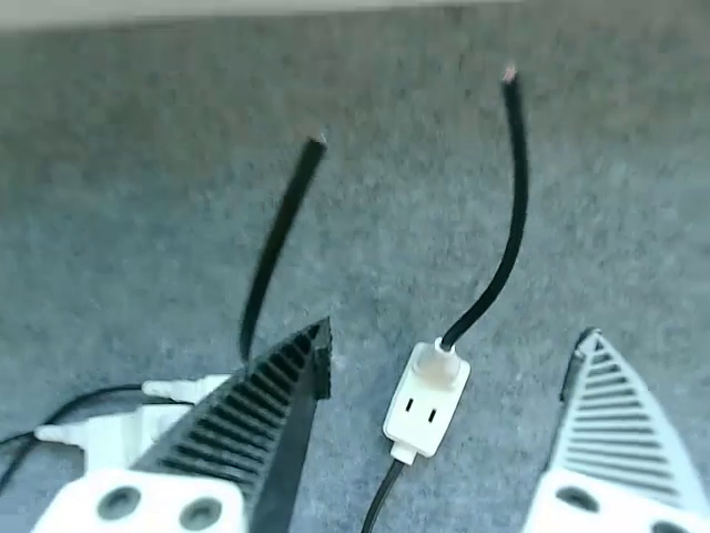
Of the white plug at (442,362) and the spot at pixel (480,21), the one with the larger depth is the spot at pixel (480,21).
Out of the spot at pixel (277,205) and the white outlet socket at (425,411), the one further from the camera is the spot at pixel (277,205).
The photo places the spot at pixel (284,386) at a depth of 109 mm.
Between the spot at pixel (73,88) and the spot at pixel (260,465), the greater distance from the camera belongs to the spot at pixel (73,88).
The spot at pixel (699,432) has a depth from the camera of 248 mm.
